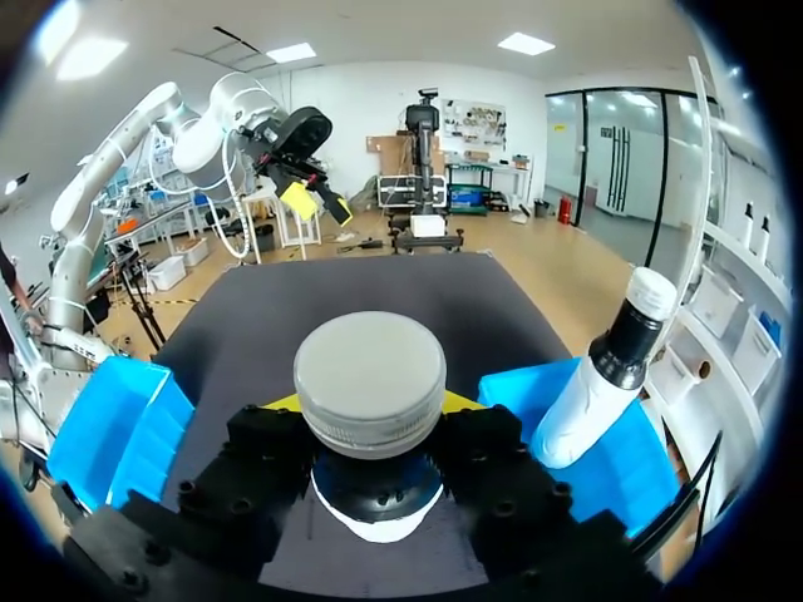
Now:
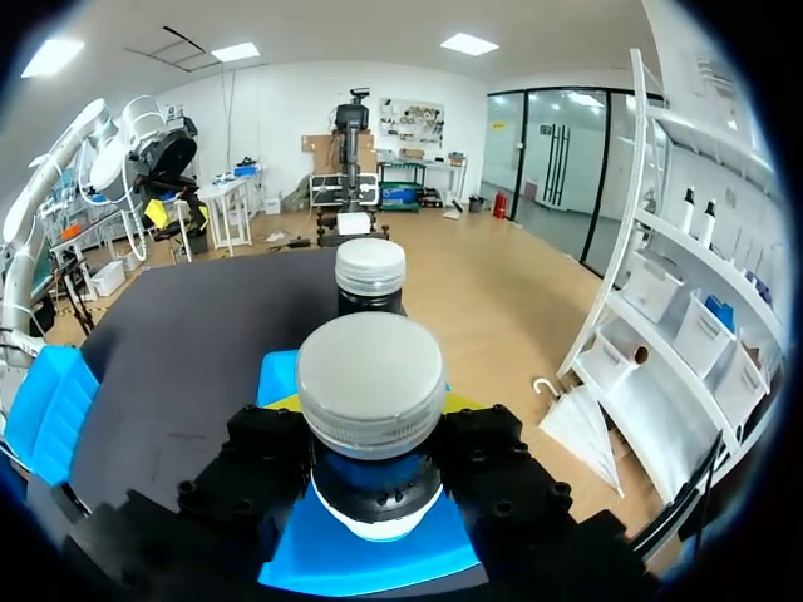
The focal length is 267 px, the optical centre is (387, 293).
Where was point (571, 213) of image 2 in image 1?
[633, 220]
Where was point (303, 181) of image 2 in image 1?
[369, 181]
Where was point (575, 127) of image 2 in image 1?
[634, 129]
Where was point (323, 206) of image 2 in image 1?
[391, 207]
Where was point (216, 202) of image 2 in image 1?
[282, 201]
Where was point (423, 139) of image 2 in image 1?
[487, 141]
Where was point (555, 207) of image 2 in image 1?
[618, 213]
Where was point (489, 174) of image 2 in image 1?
[552, 178]
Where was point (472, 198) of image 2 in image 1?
[537, 202]
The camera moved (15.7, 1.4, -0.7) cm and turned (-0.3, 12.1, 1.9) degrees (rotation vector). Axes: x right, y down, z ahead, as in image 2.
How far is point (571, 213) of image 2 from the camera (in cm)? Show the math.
In image 1: (633, 220)
Lens distortion: too large to triangulate
Depth by eye ≈ 268.8 cm
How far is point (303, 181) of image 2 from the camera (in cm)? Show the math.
In image 1: (369, 181)
Lens distortion: too large to triangulate
Depth by eye ≈ 358.5 cm
